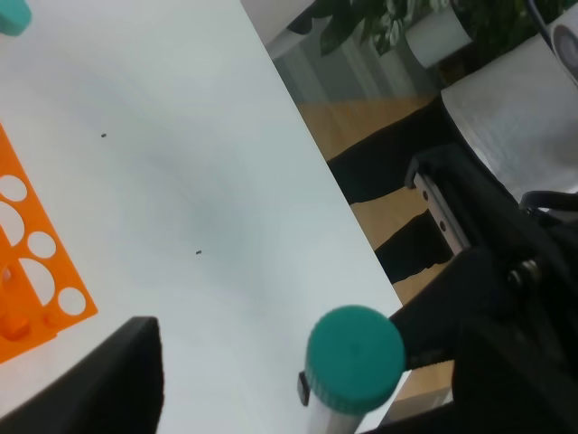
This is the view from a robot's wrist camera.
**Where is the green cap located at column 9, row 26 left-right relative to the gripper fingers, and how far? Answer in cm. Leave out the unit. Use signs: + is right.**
-20.0

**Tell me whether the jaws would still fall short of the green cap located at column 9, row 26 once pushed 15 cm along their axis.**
Yep

